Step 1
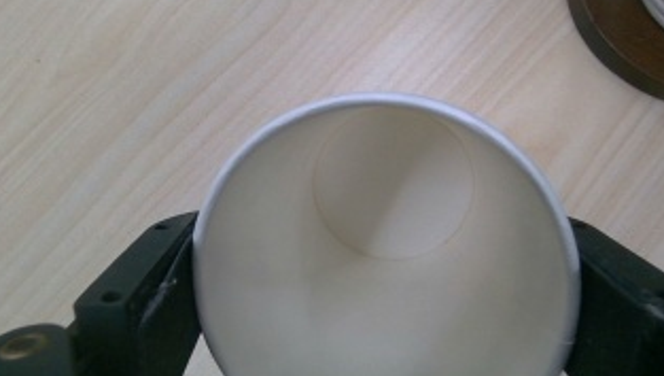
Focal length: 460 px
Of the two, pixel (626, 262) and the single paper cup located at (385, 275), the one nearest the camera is pixel (626, 262).
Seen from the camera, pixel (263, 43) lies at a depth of 199 mm.
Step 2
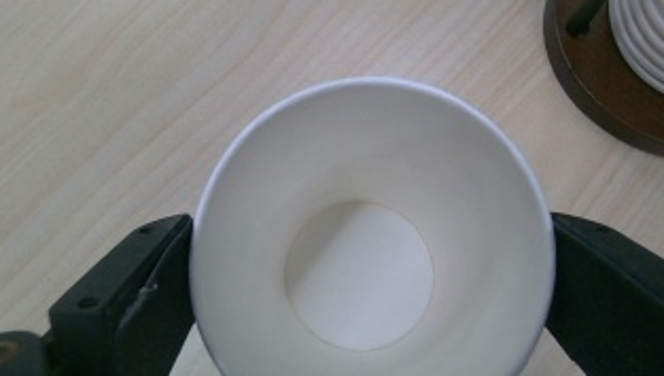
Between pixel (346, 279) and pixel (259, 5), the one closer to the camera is pixel (346, 279).
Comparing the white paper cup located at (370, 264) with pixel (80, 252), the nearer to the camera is the white paper cup located at (370, 264).
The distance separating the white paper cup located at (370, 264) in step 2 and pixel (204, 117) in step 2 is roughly 99 mm.
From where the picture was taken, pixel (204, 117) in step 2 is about 186 mm away.
